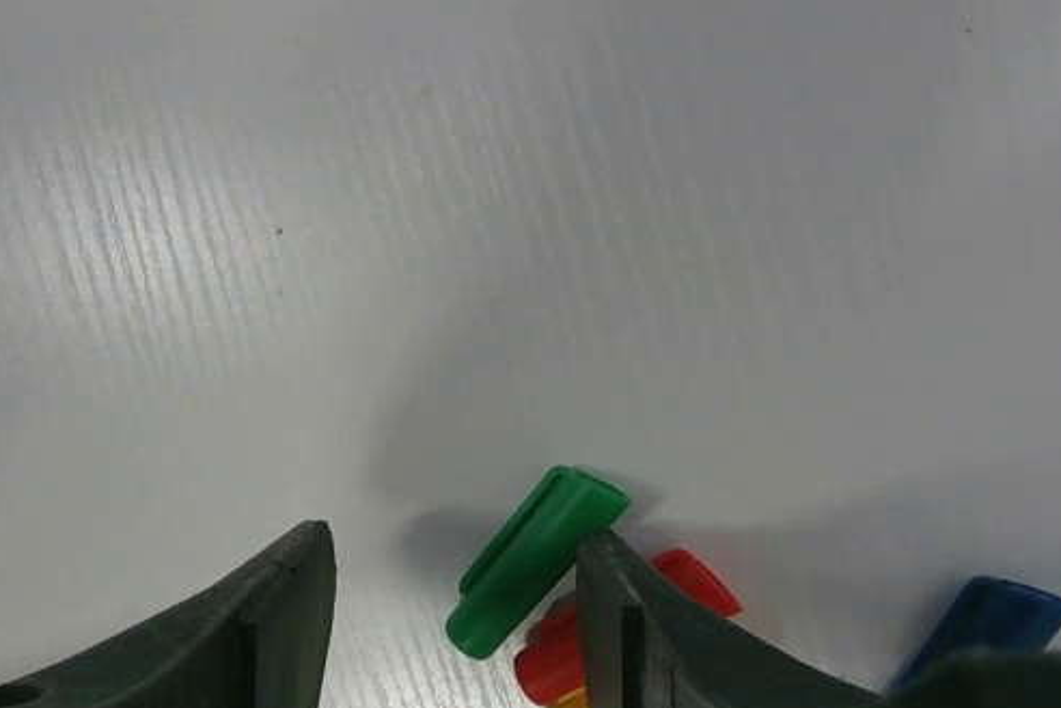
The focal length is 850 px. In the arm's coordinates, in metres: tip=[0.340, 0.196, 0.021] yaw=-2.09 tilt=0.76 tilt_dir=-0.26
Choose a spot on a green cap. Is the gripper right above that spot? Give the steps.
Green cap: pixel (570, 506)
Going straight down, the gripper lands at: (488, 518)
Error right in the image ~ 0.017 m
Error up in the image ~ 0.005 m
Image right, in the arm's axes = (cos(yaw), sin(yaw)) = (cos(-2.09), sin(-2.09)) = (-0.496, -0.868)
Image up, in the arm's axes = (-sin(yaw), cos(yaw)) = (0.868, -0.496)
Move = error right * image right + error up * image up = 0.017 * (-0.496, -0.868) + 0.005 * (0.868, -0.496) = (-0.004, -0.017) m
New position = tip + move = (0.340, 0.196) + (-0.004, -0.017) = (0.336, 0.179) m
Distance to move = sqrt((-0.004)**2 + (-0.017)**2) = 0.017 m
Lined up (within 0.02 m)? 0.017 < 0.02, so yes
